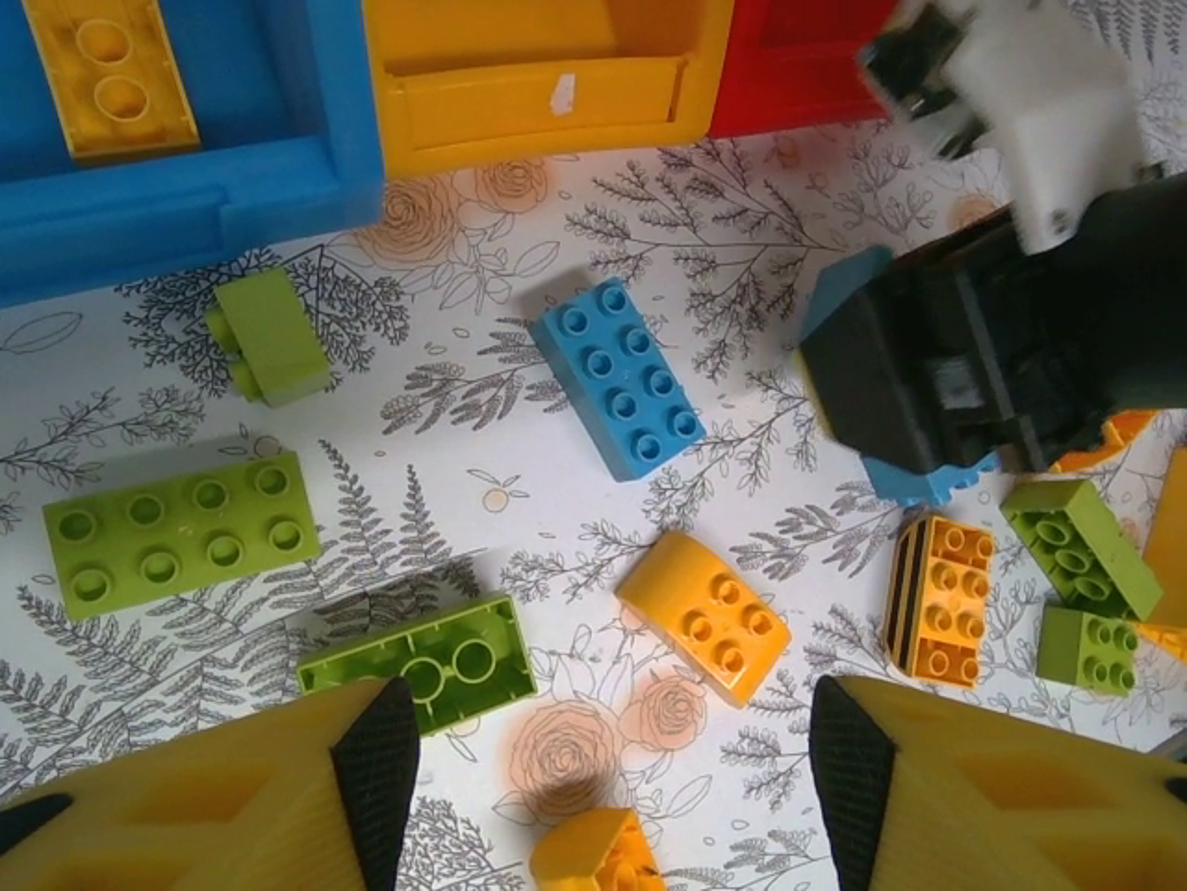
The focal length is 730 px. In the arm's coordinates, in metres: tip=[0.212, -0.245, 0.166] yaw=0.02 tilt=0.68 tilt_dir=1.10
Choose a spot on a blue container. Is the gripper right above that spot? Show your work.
Blue container: at (286, 166)
Going straight down, the gripper lands at: (451, 619)
Gap right in the image: about -0.050 m
Gap up in the image: about 0.116 m
Image right, in the arm's axes = (cos(yaw), sin(yaw)) = (cos(0.02), sin(0.02)) = (1.000, 0.020)
Image up, in the arm's axes = (-sin(yaw), cos(yaw)) = (-0.020, 1.000)
Move = gap right * image right + gap up * image up = -0.050 * (1.000, 0.020) + 0.116 * (-0.020, 1.000) = (-0.052, 0.115) m
Target = tip + move = (0.212, -0.245) + (-0.052, 0.115) = (0.160, -0.130) m
Distance to move = sqrt((-0.052)^2 + 0.115^2) = 0.126 m
Lined up (within 0.02 m)? 0.126 >= 0.02, so no
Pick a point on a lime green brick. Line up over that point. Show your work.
Lime green brick: at (1069, 529)
Going straight down, the gripper lands at: (451, 619)
Gap right in the image: about 0.254 m
Gap up in the image: about 0.025 m
Image right, in the arm's axes = (cos(yaw), sin(yaw)) = (cos(0.02), sin(0.02)) = (1.000, 0.020)
Image up, in the arm's axes = (-sin(yaw), cos(yaw)) = (-0.020, 1.000)
Move = gap right * image right + gap up * image up = 0.254 * (1.000, 0.020) + 0.025 * (-0.020, 1.000) = (0.254, 0.030) m
Target = tip + move = (0.212, -0.245) + (0.254, 0.030) = (0.466, -0.215) m
Distance to move = sqrt(0.254^2 + 0.030^2) = 0.256 m
Lined up to begin with (within 0.02 m)? 0.256 >= 0.02, so no
